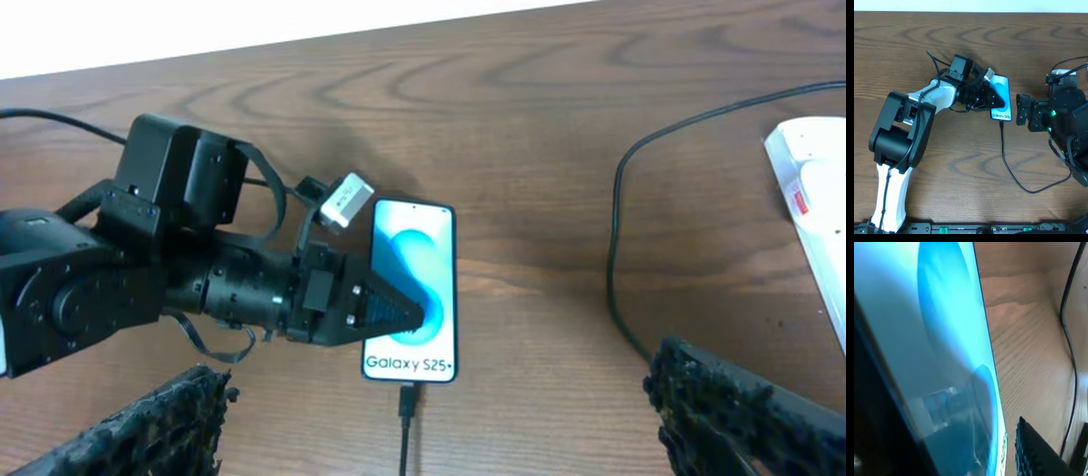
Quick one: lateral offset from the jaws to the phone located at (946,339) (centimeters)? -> 1.3 centimeters left
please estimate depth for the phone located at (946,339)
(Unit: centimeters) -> 7.2 centimeters
